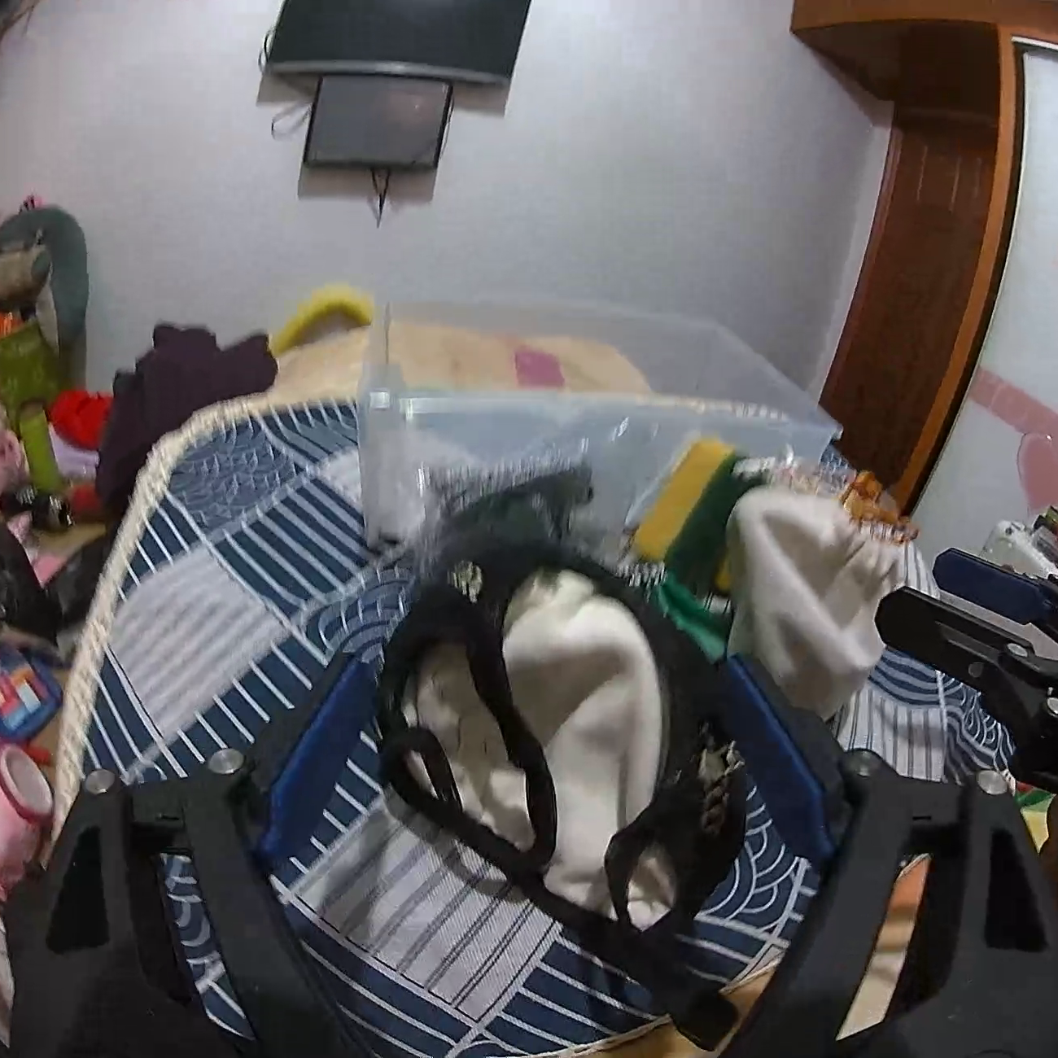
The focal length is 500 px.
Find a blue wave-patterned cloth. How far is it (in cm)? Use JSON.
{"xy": [252, 574], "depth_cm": 19.2}
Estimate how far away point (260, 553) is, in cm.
20.2
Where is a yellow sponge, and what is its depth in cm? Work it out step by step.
Pixel: (696, 468)
Edge pixels: (640, 557), (718, 438)
Size in the image = √((718 - 640)² + (557 - 438)²) = 142 px
True size ≈ 6.7 cm
Distance = focal length × true size / size in the image = 500 × 6.7 / 142 = 23.6 cm
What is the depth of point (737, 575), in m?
0.187
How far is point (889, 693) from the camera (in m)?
0.211
